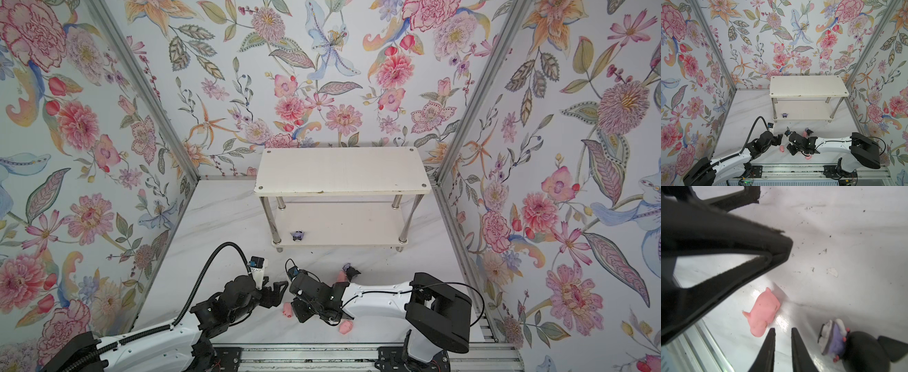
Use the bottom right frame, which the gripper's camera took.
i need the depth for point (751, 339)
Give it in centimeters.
14.3

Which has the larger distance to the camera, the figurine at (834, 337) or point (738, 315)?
point (738, 315)

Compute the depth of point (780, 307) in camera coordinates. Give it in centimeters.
13.5

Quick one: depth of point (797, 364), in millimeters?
63

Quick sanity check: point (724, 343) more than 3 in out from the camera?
Yep

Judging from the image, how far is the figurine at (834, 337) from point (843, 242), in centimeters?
9.3

